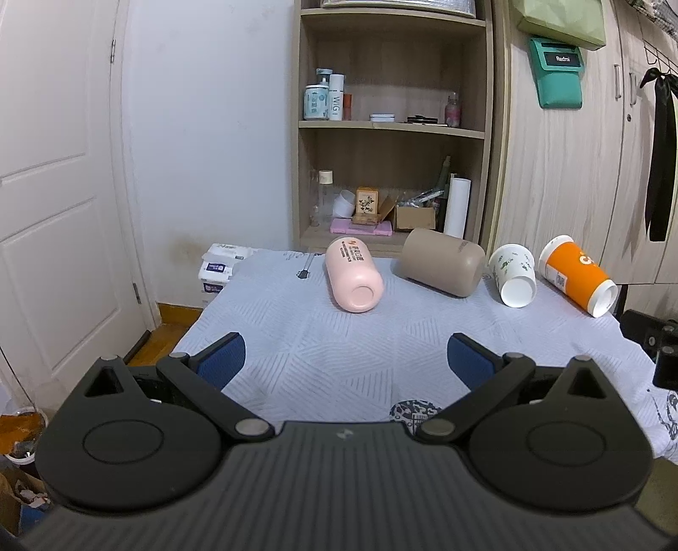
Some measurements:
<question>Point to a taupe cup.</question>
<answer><443, 262></answer>
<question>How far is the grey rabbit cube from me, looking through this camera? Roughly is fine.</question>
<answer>The camera can't see the grey rabbit cube from here.</answer>
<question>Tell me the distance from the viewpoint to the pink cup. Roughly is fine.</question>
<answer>Somewhere near 36 centimeters.</answer>
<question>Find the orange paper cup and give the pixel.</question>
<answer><579, 276></answer>
